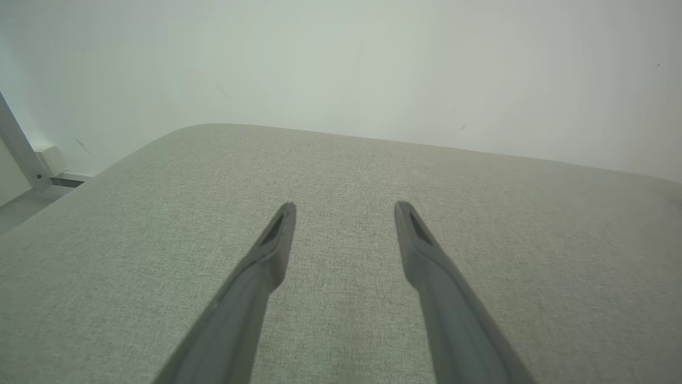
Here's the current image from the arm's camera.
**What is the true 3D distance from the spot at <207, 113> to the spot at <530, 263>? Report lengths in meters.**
The distance is about 0.750m.

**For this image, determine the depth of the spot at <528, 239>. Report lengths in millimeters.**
Depth: 272mm.

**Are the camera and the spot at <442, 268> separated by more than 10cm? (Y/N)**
N

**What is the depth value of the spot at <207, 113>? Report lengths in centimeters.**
The spot at <207, 113> sits about 67.7cm away.

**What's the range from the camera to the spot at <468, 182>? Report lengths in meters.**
It's about 0.358m away.

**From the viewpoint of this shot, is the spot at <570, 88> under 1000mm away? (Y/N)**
Y

